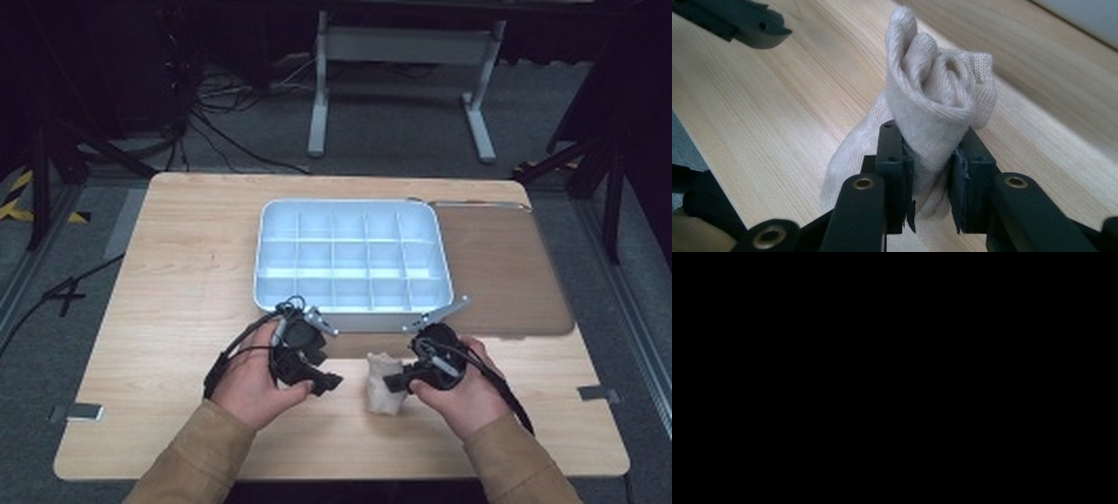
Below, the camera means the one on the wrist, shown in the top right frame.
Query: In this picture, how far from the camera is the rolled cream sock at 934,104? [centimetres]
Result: 7 centimetres
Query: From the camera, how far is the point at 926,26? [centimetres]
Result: 16 centimetres
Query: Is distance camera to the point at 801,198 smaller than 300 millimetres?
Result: Yes
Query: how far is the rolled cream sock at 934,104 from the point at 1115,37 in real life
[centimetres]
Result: 11 centimetres
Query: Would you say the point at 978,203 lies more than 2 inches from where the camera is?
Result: Yes
